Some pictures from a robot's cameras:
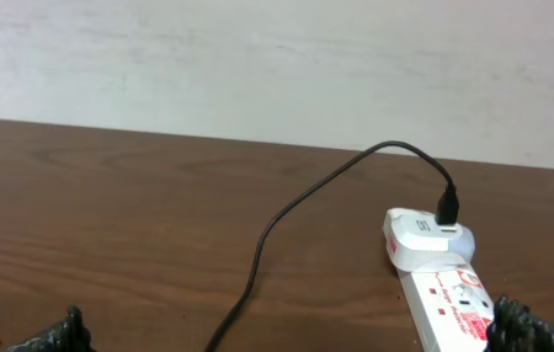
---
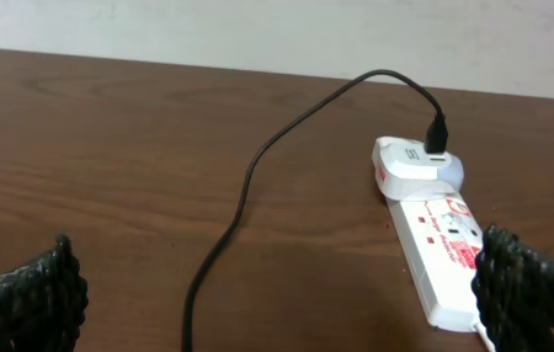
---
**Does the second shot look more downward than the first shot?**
Yes.

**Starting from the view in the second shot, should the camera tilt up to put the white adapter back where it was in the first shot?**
Yes.

